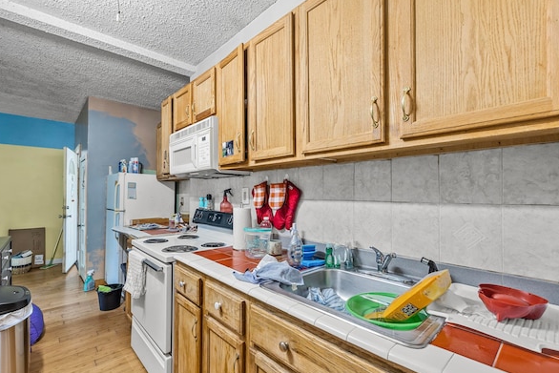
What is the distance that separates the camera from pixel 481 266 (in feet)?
3.48

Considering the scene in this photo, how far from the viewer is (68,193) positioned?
13.6 feet

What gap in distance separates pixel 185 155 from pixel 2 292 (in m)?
1.44

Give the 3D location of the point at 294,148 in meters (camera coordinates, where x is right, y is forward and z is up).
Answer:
(0.08, 1.43, 0.20)

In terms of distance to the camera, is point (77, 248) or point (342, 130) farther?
point (77, 248)

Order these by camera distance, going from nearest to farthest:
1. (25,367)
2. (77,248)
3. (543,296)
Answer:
(543,296) < (25,367) < (77,248)

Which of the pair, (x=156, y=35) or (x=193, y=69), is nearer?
(x=156, y=35)

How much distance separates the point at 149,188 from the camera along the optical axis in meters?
3.51

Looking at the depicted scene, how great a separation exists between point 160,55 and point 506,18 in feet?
8.44

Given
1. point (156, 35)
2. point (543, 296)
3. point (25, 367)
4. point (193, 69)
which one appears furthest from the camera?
point (193, 69)

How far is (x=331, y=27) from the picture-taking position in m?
1.26

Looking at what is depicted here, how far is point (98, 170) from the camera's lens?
3641 mm

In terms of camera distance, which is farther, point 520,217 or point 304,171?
point 304,171

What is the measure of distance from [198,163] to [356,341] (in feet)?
5.51

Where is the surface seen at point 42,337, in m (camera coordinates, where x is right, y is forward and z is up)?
(-2.02, 2.26, -1.29)

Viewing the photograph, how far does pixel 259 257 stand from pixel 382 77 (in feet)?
3.80

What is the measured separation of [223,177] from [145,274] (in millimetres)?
986

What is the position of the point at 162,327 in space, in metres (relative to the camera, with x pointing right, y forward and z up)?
(-0.72, 1.65, -0.87)

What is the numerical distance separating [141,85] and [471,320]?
3.68 metres

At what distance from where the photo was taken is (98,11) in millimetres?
1942

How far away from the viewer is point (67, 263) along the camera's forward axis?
3999mm

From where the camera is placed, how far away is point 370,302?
1.10 metres

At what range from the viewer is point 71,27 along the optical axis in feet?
6.77
